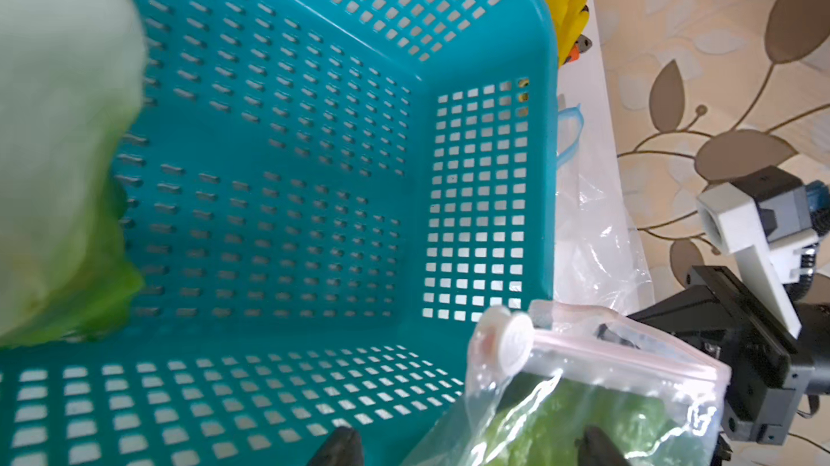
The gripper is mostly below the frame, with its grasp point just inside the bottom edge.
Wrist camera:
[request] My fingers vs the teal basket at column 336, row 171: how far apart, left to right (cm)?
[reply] The off-center distance of the teal basket at column 336, row 171 from the gripper centerline is 9.1 cm left.
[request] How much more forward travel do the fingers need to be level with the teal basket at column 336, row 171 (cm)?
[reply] Moving straight along its axis, the tool tip reaches the level of the teal basket at column 336, row 171 after 18.6 cm.
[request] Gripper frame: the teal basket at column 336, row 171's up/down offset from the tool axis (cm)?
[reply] Measured in the wrist cam image, the teal basket at column 336, row 171's vertical distance from the end effector's aim line is 0.3 cm up.
